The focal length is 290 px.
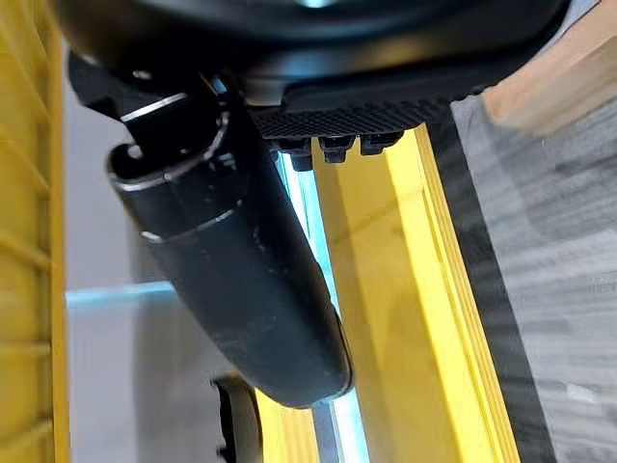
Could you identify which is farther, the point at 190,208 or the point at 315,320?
the point at 315,320

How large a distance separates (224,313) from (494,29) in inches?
2.89

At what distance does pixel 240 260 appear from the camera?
0.06 meters

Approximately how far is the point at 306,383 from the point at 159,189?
2.69 inches

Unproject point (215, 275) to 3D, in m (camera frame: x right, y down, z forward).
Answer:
(-0.020, 0.008, 0.063)

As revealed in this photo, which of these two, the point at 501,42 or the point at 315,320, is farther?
the point at 315,320

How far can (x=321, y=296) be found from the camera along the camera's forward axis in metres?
0.08

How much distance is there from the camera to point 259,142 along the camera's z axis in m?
0.06

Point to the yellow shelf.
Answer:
(387, 280)

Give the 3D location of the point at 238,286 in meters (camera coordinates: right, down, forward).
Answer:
(-0.016, 0.011, 0.066)

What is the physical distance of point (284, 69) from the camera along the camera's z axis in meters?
0.05

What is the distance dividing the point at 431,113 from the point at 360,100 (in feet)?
0.06

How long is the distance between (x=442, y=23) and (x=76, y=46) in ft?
0.18

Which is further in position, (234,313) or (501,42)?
(234,313)

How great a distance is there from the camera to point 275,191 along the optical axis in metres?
0.06

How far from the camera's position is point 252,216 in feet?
0.19

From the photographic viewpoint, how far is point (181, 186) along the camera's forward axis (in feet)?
0.17

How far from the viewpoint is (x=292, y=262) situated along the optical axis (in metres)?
0.07
